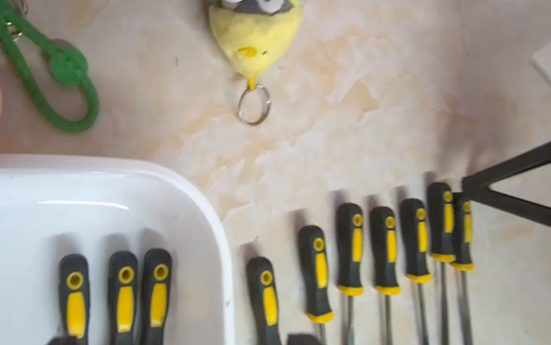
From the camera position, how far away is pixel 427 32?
15.86 inches

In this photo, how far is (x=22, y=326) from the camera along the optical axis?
0.589 feet

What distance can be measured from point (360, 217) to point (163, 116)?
0.16 m

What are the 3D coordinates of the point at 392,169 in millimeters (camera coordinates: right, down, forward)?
(92, -5, 355)

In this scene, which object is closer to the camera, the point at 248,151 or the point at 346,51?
the point at 248,151

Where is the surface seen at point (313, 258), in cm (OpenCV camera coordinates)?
(2.2, 5.4, 28.1)

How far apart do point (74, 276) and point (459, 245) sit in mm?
315

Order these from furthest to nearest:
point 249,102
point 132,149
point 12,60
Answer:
point 249,102 → point 132,149 → point 12,60

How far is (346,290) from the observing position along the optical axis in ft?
0.99

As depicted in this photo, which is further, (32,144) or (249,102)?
(249,102)

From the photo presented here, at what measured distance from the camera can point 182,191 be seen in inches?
6.91

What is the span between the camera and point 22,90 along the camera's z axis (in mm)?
186

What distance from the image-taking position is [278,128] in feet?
0.95

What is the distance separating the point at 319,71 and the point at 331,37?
0.109ft

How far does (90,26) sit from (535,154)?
337 mm

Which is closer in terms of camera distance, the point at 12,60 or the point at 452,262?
the point at 12,60

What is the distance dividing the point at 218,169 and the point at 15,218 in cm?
13.0

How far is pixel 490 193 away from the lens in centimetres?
36.3

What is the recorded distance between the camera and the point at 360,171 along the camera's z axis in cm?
33.5

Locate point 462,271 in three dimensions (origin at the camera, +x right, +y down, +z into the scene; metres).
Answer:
(0.153, 0.078, 0.386)

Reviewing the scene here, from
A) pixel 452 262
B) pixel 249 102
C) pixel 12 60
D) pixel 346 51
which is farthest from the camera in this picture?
pixel 452 262

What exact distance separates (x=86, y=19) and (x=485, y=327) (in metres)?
0.41

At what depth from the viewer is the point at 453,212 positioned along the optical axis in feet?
1.23
